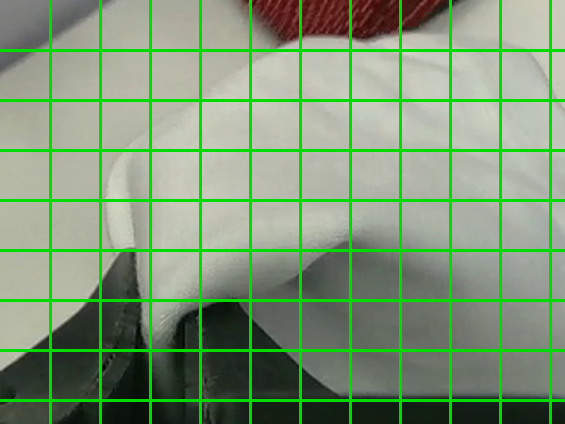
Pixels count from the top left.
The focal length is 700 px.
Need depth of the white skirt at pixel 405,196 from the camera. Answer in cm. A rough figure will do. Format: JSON {"result_cm": 15}
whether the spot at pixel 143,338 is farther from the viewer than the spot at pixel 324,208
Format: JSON {"result": false}
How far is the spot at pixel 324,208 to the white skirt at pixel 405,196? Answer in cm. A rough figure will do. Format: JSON {"result_cm": 2}
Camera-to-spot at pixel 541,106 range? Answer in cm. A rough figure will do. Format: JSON {"result_cm": 18}
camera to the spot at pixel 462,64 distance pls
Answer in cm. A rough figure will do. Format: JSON {"result_cm": 18}
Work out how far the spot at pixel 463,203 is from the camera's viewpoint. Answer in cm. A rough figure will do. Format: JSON {"result_cm": 15}
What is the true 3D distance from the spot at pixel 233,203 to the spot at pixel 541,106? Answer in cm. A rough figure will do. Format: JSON {"result_cm": 9}
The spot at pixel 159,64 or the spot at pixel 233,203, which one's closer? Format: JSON {"result": "spot at pixel 233,203"}
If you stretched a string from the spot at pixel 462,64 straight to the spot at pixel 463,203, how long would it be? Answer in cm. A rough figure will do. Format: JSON {"result_cm": 5}
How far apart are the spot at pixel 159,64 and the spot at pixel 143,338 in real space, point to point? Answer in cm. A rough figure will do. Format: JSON {"result_cm": 66}
